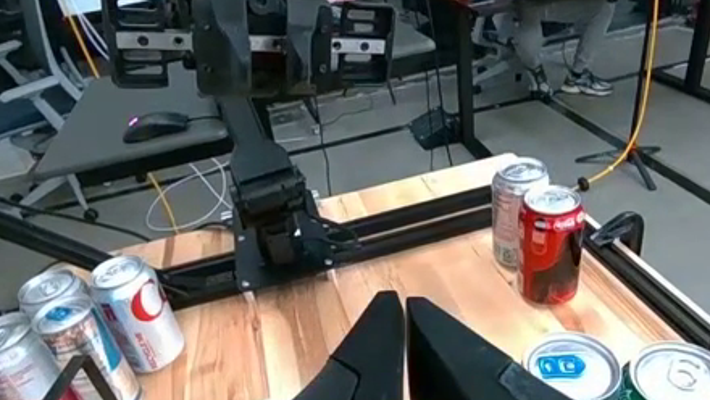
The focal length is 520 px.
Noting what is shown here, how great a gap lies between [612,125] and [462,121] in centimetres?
84.3

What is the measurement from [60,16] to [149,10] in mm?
3020

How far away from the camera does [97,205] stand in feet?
9.349

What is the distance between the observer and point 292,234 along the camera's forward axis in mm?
664

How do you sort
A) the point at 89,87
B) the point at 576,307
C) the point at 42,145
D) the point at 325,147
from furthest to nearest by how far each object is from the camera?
the point at 325,147 → the point at 42,145 → the point at 89,87 → the point at 576,307

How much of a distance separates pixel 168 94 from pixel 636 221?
1009mm

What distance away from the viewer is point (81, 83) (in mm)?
2740

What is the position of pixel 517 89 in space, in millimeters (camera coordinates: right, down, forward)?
(1099, -745, 3550)

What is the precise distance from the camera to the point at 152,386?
55.6 centimetres

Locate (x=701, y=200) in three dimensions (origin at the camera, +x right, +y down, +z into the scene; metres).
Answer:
(1.478, 0.004, 2.191)

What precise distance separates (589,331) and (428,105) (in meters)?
3.084

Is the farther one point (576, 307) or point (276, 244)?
point (276, 244)

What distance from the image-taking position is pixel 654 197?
2270 millimetres

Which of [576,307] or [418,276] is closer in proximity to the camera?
[576,307]

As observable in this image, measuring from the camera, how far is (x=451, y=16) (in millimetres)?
2951

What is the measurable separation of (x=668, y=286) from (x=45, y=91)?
2824 mm

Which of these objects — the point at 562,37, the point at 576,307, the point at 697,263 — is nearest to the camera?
the point at 576,307

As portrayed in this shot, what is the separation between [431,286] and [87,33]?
287.5 centimetres

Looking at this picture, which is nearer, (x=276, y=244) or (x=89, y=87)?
(x=276, y=244)

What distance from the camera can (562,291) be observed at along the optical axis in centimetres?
55.8

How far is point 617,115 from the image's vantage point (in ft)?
9.819

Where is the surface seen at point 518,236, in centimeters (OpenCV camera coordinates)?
(17.6, 3.9, 55.6)

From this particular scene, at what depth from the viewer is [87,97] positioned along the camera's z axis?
1.342m
